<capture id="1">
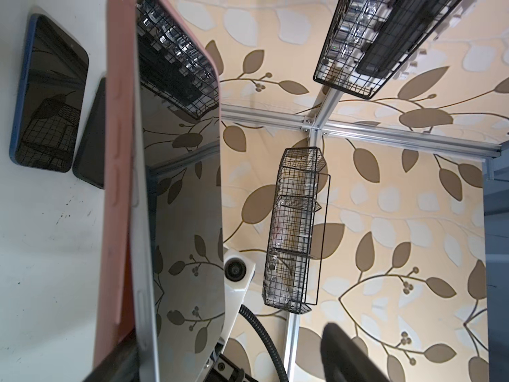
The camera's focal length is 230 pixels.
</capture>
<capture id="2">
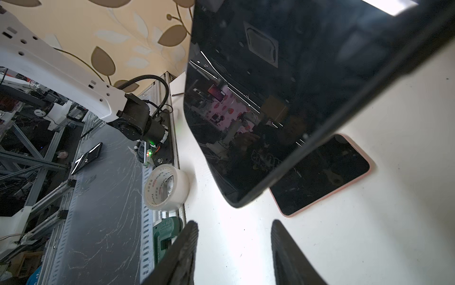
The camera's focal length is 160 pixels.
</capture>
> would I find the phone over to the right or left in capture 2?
right
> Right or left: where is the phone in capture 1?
left
